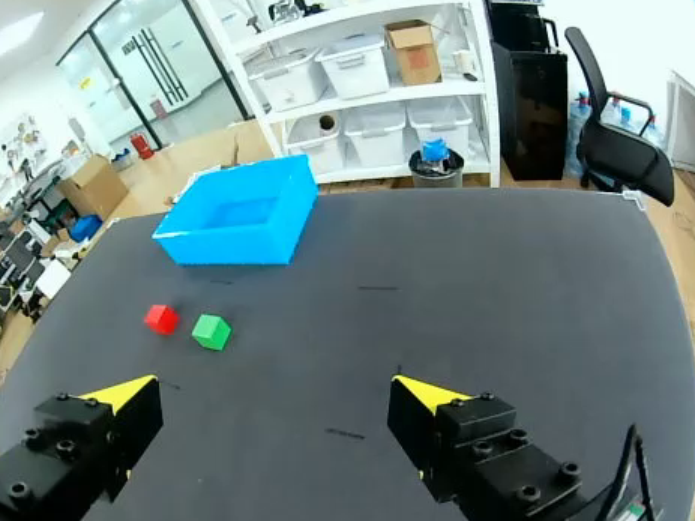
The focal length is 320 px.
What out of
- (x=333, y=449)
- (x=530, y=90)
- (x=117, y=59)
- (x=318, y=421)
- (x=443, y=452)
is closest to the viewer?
(x=443, y=452)

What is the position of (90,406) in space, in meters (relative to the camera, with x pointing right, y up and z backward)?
(-0.067, -0.040, -0.057)

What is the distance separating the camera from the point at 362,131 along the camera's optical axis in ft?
4.744

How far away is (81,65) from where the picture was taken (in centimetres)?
261.6

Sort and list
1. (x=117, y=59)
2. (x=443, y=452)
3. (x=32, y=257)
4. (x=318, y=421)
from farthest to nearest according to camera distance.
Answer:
(x=117, y=59), (x=32, y=257), (x=318, y=421), (x=443, y=452)

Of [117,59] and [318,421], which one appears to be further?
[117,59]

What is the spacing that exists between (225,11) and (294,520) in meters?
3.190

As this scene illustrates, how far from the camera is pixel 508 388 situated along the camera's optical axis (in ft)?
0.782

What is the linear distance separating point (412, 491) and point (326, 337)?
0.179m

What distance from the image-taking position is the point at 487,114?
1.261 meters

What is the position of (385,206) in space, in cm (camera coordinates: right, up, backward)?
(5.4, 7.6, -44.6)

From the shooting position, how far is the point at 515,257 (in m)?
0.330

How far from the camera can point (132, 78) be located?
289.4 centimetres

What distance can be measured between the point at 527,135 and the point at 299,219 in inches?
56.95

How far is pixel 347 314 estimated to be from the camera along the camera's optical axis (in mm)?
337

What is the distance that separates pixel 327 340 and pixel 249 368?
0.090 meters

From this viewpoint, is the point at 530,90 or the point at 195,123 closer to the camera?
the point at 530,90

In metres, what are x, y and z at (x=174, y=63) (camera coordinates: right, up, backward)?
(-1.881, 2.361, -2.786)

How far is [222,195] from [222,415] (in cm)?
40.2

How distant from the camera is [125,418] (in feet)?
0.222

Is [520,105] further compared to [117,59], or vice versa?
[117,59]

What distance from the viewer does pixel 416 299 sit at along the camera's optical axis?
328 mm

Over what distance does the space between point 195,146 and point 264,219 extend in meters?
3.300
